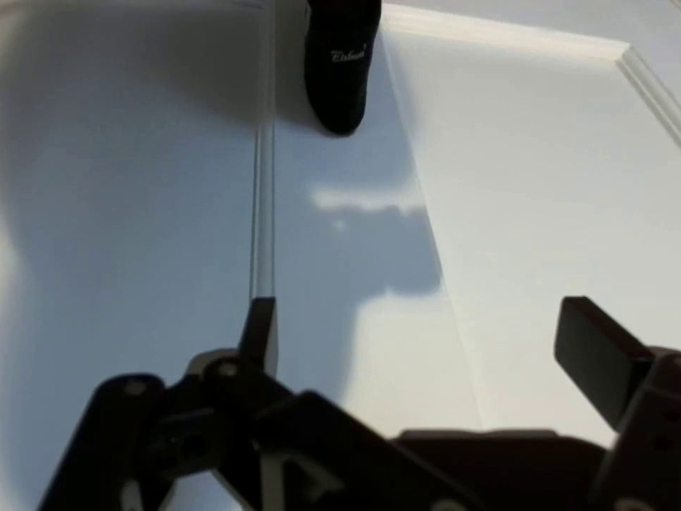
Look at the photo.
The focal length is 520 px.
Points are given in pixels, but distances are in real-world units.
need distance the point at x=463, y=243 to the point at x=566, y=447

Approx. 11.3 in

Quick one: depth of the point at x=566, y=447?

Approx. 3.7 in

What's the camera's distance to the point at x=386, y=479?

Approx. 2.9 in

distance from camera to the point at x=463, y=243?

Approx. 14.7 in

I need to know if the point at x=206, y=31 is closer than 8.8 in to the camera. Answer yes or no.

No

